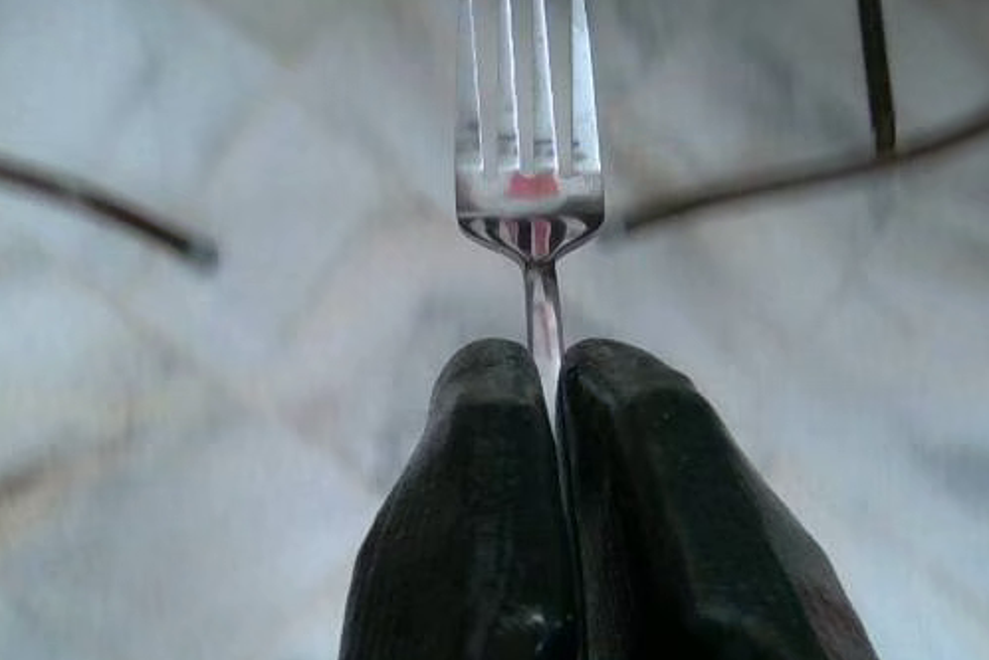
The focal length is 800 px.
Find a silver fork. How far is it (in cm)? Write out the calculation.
Pixel: (532, 213)
Edge pixels: (455, 197), (602, 190)
Apparent size = √((602 - 455)² + (197 - 190)²) = 147 px
True size ≈ 2.3 cm
Distance from the camera = focal length × true size / apparent size = 800 × 2.3 / 147 = 12.5 cm
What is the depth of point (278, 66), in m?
0.83
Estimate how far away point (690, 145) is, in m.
0.85
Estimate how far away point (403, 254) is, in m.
0.76
